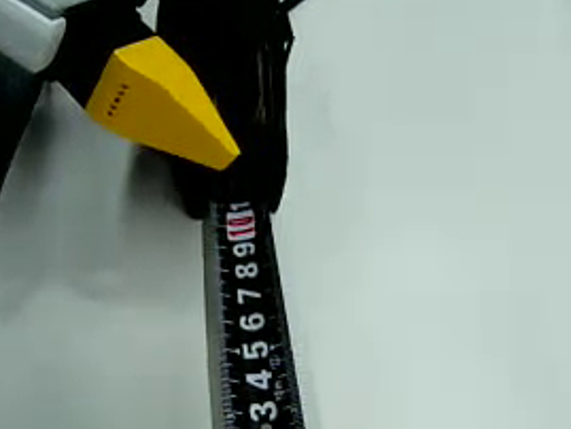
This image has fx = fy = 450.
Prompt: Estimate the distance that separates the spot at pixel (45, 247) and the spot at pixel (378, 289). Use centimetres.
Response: ~13.1 centimetres

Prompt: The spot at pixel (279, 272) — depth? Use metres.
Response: ~0.158 metres

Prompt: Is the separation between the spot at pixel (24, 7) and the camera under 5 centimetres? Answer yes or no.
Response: no

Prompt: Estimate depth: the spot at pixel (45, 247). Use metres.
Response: ~0.164 metres

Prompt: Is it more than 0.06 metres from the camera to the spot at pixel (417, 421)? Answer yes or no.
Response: yes

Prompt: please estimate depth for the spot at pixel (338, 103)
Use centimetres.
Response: ~21.2 centimetres

